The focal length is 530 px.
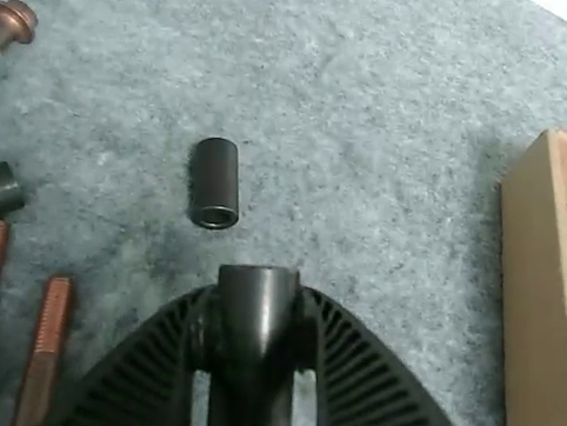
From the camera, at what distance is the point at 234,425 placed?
0.107 meters

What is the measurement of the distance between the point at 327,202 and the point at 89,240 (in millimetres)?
99

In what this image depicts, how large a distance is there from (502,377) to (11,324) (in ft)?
0.589

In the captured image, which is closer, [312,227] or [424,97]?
[312,227]

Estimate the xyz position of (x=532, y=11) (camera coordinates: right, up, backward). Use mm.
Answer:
(182, 148, -386)

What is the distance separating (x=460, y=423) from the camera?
0.642ft

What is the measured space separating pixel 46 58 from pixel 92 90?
0.025m

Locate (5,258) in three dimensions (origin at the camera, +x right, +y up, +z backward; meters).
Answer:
(-0.093, -0.015, -0.180)

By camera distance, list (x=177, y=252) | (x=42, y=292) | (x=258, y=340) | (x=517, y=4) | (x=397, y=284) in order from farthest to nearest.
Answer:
1. (x=517, y=4)
2. (x=397, y=284)
3. (x=177, y=252)
4. (x=42, y=292)
5. (x=258, y=340)

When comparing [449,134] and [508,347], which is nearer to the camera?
[508,347]

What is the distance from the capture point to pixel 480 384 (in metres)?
0.206

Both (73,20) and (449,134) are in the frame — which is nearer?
(73,20)

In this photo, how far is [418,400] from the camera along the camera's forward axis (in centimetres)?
8.8

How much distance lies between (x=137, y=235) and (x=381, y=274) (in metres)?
0.099

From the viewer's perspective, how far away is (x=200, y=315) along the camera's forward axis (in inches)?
4.32

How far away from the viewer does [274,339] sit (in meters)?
0.109

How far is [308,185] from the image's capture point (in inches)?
9.23

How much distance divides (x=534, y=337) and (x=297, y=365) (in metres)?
0.126

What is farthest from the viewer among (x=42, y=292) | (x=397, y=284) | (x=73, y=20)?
(x=73, y=20)

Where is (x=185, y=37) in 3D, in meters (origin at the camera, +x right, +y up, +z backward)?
(-0.049, 0.088, -0.264)

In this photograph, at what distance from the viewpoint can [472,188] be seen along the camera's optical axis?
265mm

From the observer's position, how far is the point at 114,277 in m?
0.187

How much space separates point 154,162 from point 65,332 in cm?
7.6
